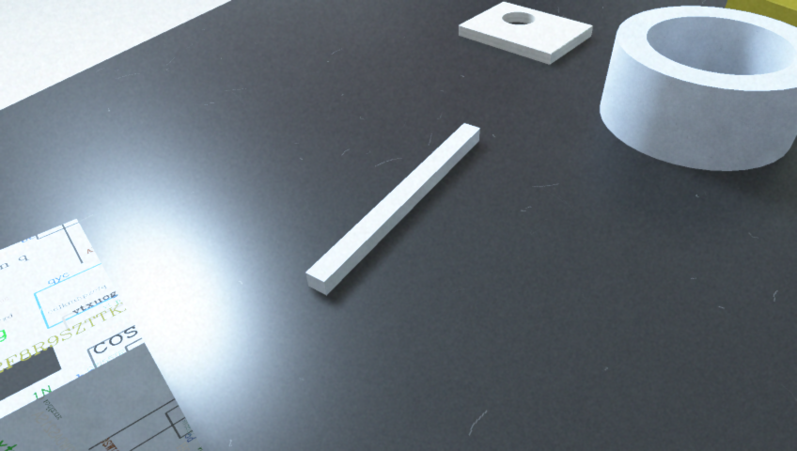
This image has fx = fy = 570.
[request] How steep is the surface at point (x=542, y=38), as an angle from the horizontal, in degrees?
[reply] 0
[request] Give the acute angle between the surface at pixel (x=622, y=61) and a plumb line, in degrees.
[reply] 0
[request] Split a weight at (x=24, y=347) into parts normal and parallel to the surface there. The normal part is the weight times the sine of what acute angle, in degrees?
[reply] 90
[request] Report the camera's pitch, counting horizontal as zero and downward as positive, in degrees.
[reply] 42
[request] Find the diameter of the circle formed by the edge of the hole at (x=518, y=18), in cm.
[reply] 2.6
